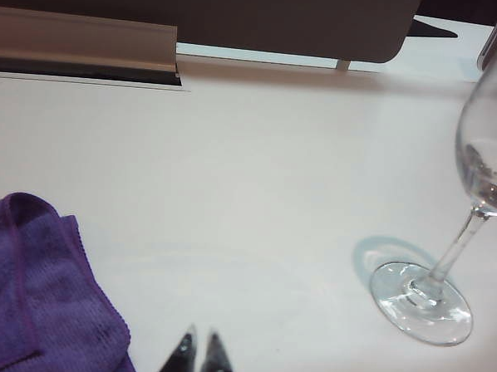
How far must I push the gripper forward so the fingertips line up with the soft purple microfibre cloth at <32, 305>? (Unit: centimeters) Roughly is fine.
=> I'd say 10 cm.
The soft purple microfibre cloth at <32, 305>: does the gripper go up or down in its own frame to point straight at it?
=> The gripper should go down.
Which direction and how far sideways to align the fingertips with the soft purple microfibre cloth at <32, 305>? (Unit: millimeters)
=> Roughly 111 mm left.
